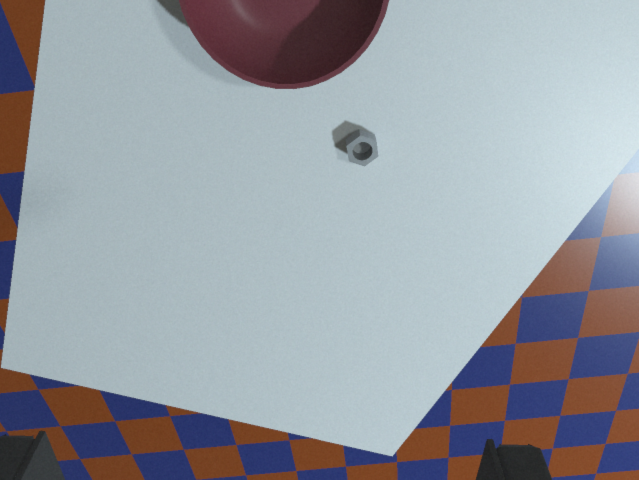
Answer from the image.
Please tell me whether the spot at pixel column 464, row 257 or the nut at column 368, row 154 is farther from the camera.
The spot at pixel column 464, row 257
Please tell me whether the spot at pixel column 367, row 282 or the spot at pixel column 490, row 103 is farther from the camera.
The spot at pixel column 367, row 282
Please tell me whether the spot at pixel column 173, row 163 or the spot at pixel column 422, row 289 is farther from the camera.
The spot at pixel column 422, row 289
